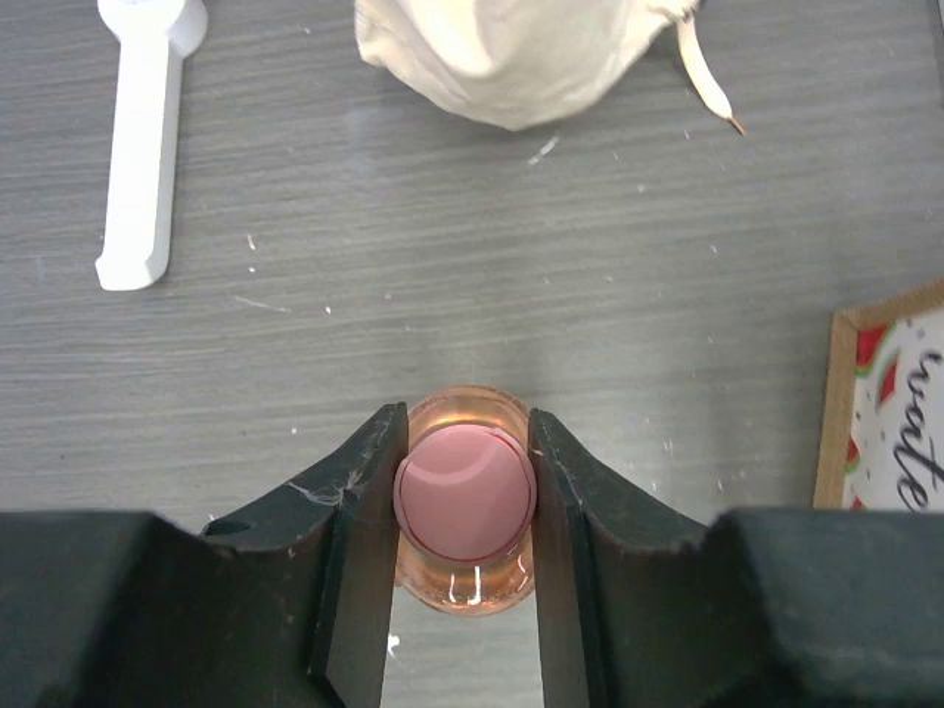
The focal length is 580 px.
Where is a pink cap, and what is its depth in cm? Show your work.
Location: (463, 486)
Edge pixels: (451, 560), (478, 426)
Apparent size = √((478 - 451)² + (560 - 426)²) = 137 px
Real size ≈ 2.7 cm
Depth = focal length · real size / apparent size = 580 · 2.7 / 137 = 11.4 cm
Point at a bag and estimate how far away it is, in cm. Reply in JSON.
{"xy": [512, 65], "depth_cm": 21.2}
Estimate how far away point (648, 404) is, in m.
0.317
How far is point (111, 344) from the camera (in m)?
0.353
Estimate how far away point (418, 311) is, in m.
0.337
